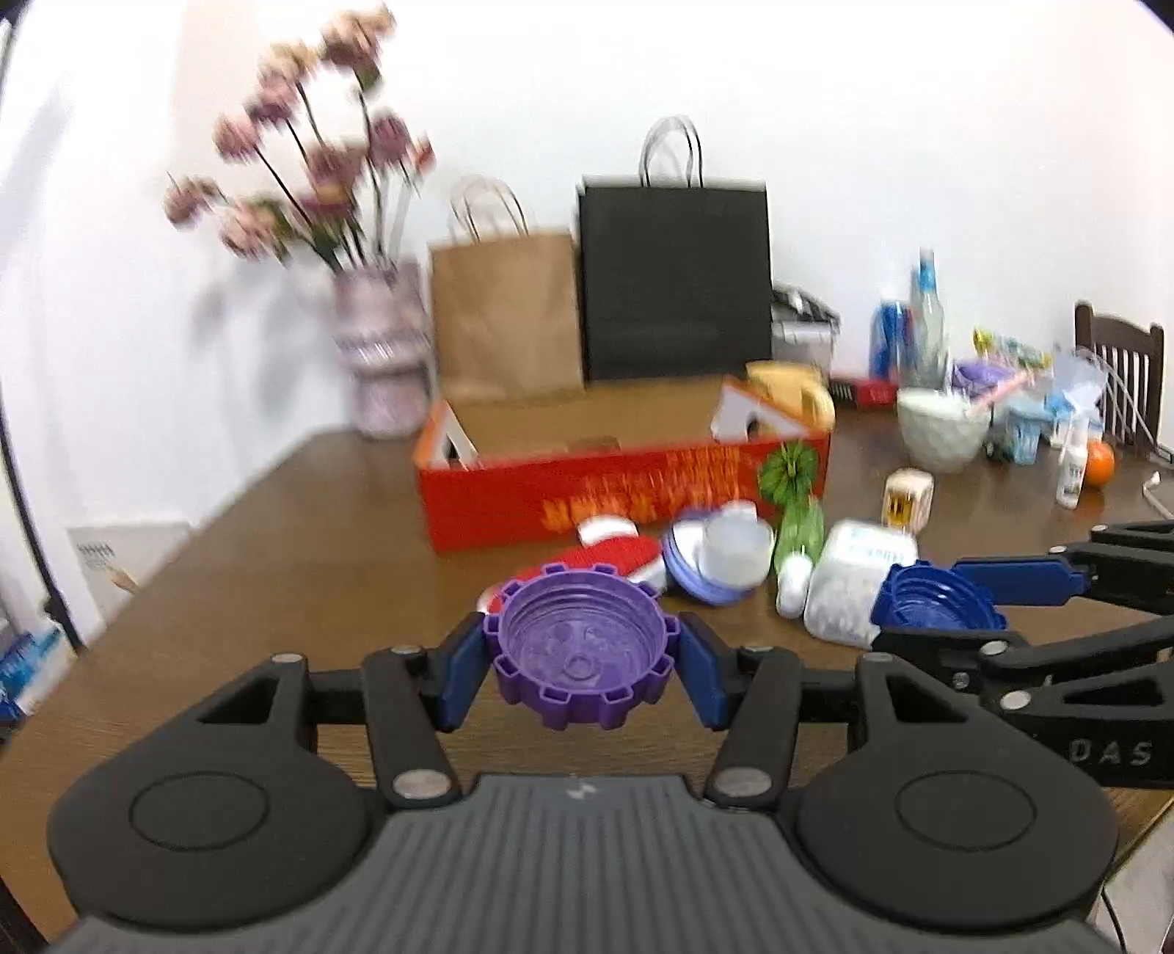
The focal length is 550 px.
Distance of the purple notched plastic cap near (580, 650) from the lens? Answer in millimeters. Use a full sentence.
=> Seen from the camera, the purple notched plastic cap near (580, 650) lies at a depth of 145 mm.
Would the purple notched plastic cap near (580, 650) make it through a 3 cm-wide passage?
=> Nope
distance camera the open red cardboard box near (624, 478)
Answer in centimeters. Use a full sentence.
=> The open red cardboard box near (624, 478) sits 40 cm from the camera.
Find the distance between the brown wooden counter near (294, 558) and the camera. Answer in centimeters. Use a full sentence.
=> The range from the camera to the brown wooden counter near (294, 558) is 40 cm.
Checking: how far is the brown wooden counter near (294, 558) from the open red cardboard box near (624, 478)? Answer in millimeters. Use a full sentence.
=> A straight line from the brown wooden counter near (294, 558) to the open red cardboard box near (624, 478) would be 275 mm long.
